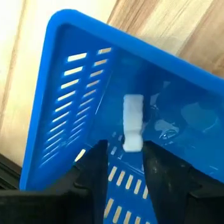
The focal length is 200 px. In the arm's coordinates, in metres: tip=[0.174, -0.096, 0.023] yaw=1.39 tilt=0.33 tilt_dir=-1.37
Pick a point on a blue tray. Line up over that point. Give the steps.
Blue tray: at (75, 81)
Spot straight below the gripper: (133, 131)
Offset right in the picture ≈ -0.029 m
Offset up in the picture ≈ 0.034 m
Picture right, in the arm's axes = (cos(yaw), sin(yaw)) = (cos(1.39), sin(1.39)) = (0.180, 0.984)
Picture up, in the arm's axes = (-sin(yaw), cos(yaw)) = (-0.984, 0.180)
Move = offset right × picture right + offset up × picture up = -0.029 × (0.180, 0.984) + 0.034 × (-0.984, 0.180) = (-0.039, -0.022) m
New position = tip + move = (0.174, -0.096) + (-0.039, -0.022) = (0.135, -0.118) m
Distance to move = √((-0.039)² + (-0.022)²) = 0.045 m
Lined up to begin with (within 0.02 m)? 0.045 ≥ 0.02, so no
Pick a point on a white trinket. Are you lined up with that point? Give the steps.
White trinket: at (132, 122)
Spot straight below the gripper: (133, 131)
Offset right in the picture ≈ -0.001 m
Offset up in the picture ≈ 0.005 m
Picture right, in the arm's axes = (cos(yaw), sin(yaw)) = (cos(1.39), sin(1.39)) = (0.180, 0.984)
Picture up, in the arm's axes = (-sin(yaw), cos(yaw)) = (-0.984, 0.180)
Move = offset right × picture right + offset up × picture up = -0.001 × (0.180, 0.984) + 0.005 × (-0.984, 0.180) = (-0.005, 0.000) m
New position = tip + move = (0.174, -0.096) + (-0.005, 0.000) = (0.169, -0.096) m
Distance to move = √((-0.005)² + 0.000²) = 0.005 m
Lined up (within 0.02 m)? 0.005 < 0.02, so yes
